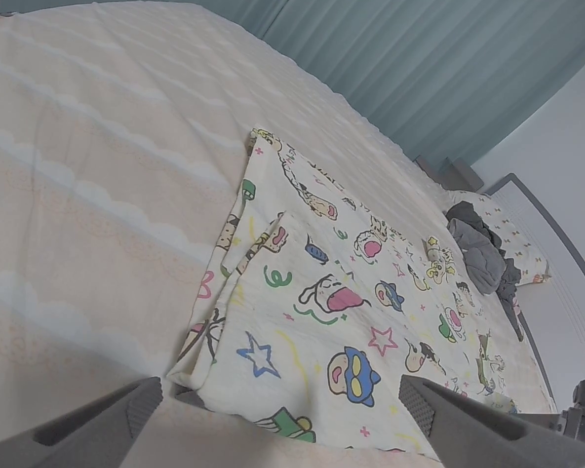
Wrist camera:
Checking the spot at column 340, row 362 against the spot at column 454, row 168, the one with less depth is the spot at column 340, row 362.
The distance from the spot at column 340, row 362 to the spot at column 454, row 168 is 2030 mm.
distance from the spot at column 187, row 305 to the spot at column 263, row 436 is roughly 81 mm
